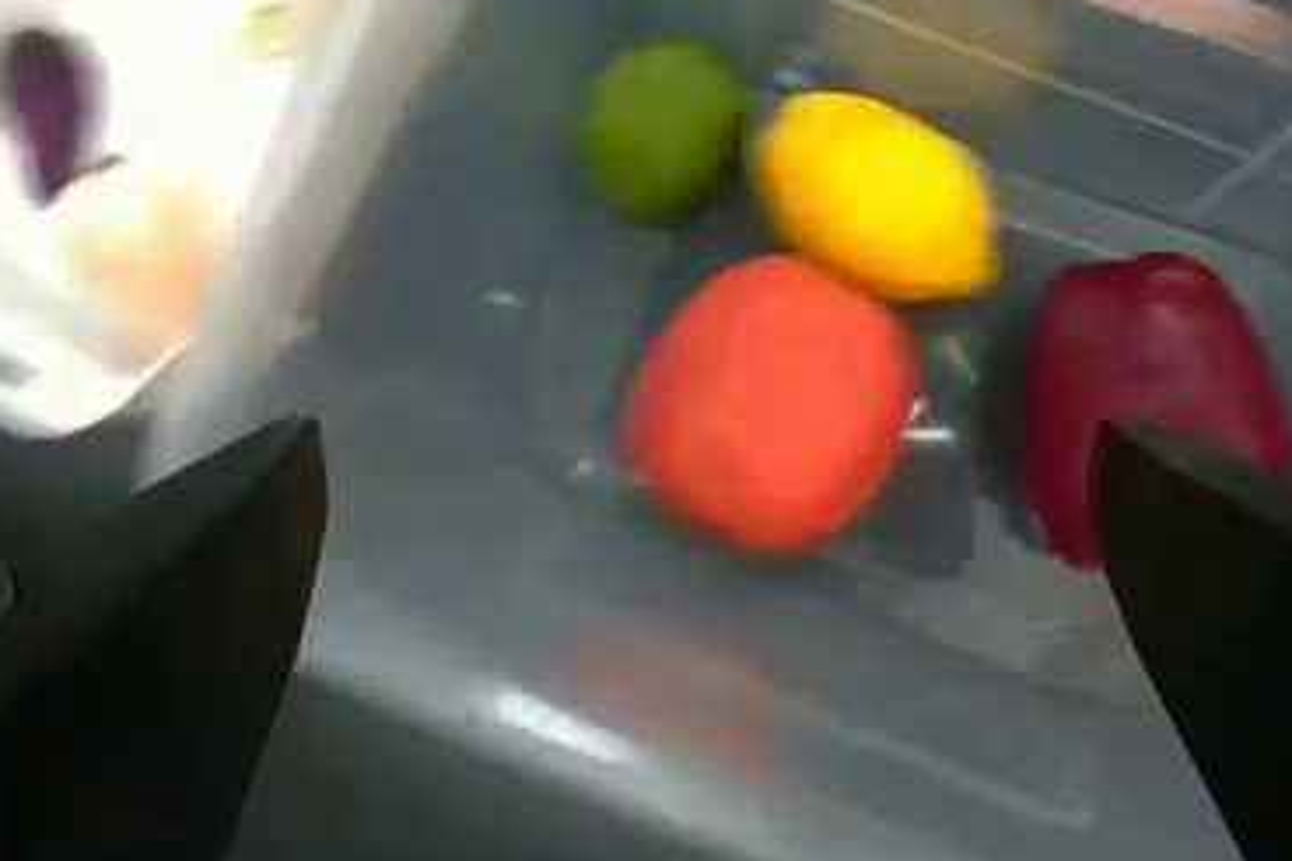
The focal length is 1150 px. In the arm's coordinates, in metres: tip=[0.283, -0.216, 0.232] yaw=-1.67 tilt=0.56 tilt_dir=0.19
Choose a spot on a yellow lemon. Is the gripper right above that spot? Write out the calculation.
Yellow lemon: at (880, 190)
Spot straight below the gripper: (796, 490)
Error right in the picture ≈ 0.024 m
Error up in the picture ≈ 0.077 m
Picture right, in the arm's axes = (cos(yaw), sin(yaw)) = (cos(-1.67), sin(-1.67)) = (-0.099, -0.995)
Picture up, in the arm's axes = (-sin(yaw), cos(yaw)) = (0.995, -0.099)
Move = error right · picture right + error up · picture up = 0.024 · (-0.099, -0.995) + 0.077 · (0.995, -0.099) = (0.074, -0.032) m
Goal = tip + move = (0.283, -0.216) + (0.074, -0.032) = (0.357, -0.248) m
Length of the move = √(0.074² + (-0.032)²) = 0.081 m
Lined up (within 0.02 m)? 0.081 ≥ 0.02, so no
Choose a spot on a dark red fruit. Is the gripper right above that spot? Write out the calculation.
Dark red fruit: at (1146, 365)
Spot straight below the gripper: (796, 490)
Error right in the picture ≈ 0.085 m
Error up in the picture ≈ 0.030 m
Picture right, in the arm's axes = (cos(yaw), sin(yaw)) = (cos(-1.67), sin(-1.67)) = (-0.099, -0.995)
Picture up, in the arm's axes = (-sin(yaw), cos(yaw)) = (0.995, -0.099)
Move = error right · picture right + error up · picture up = 0.085 · (-0.099, -0.995) + 0.030 · (0.995, -0.099) = (0.021, -0.088) m
Goal = tip + move = (0.283, -0.216) + (0.021, -0.088) = (0.304, -0.304) m
Length of the move = √(0.021² + (-0.088)²) = 0.090 m
Lined up (within 0.02 m)? 0.090 ≥ 0.02, so no
